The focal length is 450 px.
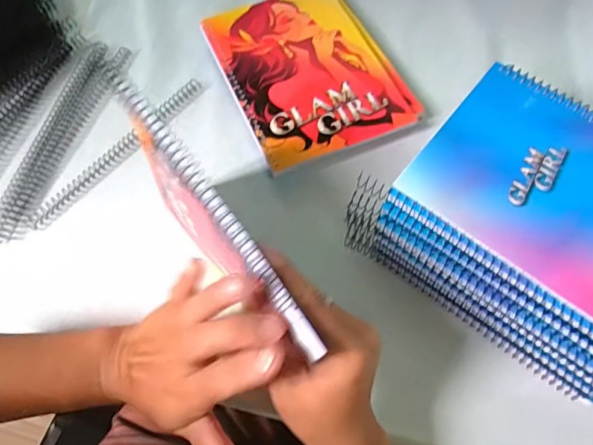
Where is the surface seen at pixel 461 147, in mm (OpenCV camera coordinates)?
(120, -55, 342)

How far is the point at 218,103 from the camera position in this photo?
462mm

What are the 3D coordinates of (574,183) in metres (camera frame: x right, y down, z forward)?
(0.197, -0.027, 0.336)

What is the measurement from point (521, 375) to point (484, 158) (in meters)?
0.172

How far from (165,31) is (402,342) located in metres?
0.398

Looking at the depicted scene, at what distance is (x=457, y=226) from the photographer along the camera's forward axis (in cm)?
32.1

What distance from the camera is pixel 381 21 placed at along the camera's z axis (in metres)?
0.518

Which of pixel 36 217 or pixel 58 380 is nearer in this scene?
pixel 58 380

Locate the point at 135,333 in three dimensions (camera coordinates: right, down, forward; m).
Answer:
(-0.106, 0.073, 0.293)

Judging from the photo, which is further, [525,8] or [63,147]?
[525,8]

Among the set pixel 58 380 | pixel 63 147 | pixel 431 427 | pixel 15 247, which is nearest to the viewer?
pixel 58 380

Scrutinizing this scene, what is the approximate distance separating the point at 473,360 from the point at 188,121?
1.096 ft

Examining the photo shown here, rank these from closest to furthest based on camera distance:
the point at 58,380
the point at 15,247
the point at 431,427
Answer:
the point at 58,380 < the point at 431,427 < the point at 15,247

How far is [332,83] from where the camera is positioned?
446mm

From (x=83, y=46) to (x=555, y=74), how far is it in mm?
486

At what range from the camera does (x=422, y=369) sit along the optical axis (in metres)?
0.360

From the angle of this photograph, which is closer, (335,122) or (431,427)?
(431,427)

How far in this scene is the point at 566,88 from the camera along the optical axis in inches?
18.56

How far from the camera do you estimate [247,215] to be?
382 millimetres

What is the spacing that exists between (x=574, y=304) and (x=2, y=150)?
1.607 ft

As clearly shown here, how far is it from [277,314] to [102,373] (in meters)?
0.136

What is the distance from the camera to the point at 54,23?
46.7 centimetres

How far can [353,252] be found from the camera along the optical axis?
0.395m
